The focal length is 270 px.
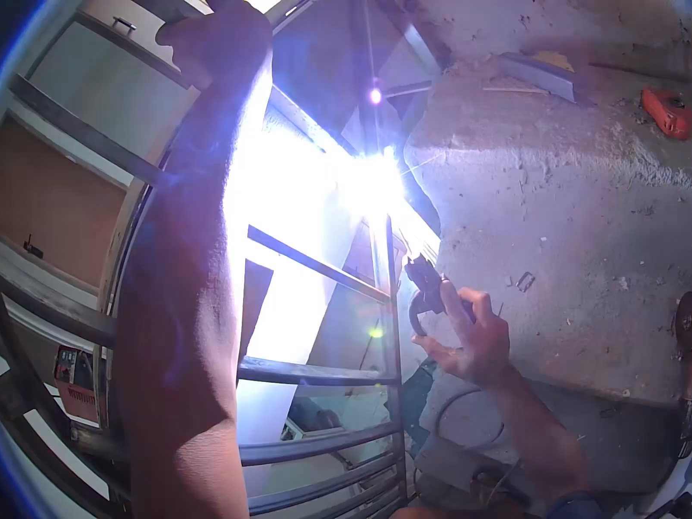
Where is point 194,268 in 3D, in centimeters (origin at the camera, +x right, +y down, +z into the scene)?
(-7.8, 0.4, 12.1)

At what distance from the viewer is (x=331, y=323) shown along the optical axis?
0.591 m

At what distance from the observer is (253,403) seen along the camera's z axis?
1.787ft

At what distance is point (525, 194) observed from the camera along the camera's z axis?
0.308m

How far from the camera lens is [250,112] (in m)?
0.178

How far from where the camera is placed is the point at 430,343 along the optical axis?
331 mm

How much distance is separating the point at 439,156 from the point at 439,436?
0.675 m

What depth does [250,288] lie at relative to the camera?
0.272 metres

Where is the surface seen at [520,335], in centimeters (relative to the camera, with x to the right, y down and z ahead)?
(28.1, 12.6, 35.3)

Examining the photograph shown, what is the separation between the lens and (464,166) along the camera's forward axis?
0.329 meters

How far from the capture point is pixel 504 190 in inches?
12.83

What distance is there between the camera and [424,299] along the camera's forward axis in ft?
0.980

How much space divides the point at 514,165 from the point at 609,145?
0.137 meters

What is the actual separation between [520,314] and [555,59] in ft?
1.445

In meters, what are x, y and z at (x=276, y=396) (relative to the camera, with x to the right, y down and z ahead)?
(-0.174, 0.323, 0.560)
